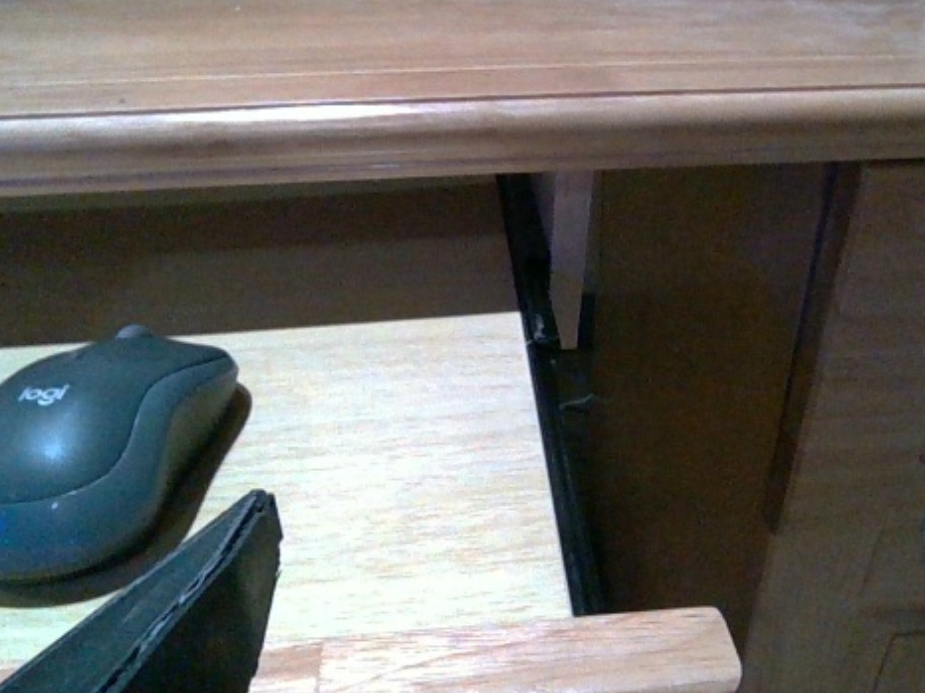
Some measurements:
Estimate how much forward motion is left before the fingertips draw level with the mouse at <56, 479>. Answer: about 2.6 inches
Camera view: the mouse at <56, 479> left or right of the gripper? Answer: left
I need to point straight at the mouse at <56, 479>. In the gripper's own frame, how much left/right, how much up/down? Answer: left: 4.7 inches, down: 1.9 inches
